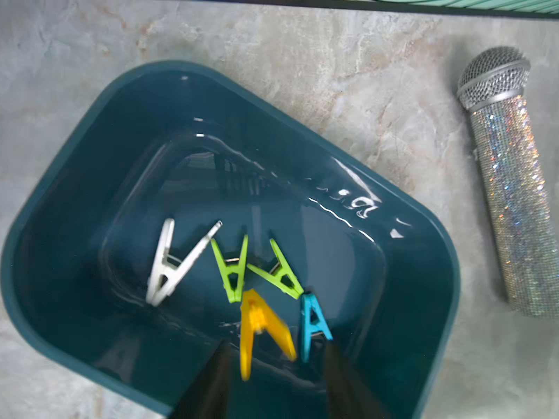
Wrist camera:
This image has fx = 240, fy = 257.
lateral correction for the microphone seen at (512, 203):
right
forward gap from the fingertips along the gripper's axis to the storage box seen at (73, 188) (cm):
6.2
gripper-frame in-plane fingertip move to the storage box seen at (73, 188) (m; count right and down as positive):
[-0.116, -0.039]
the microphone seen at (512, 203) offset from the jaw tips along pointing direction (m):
0.132
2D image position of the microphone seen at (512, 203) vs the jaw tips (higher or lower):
higher
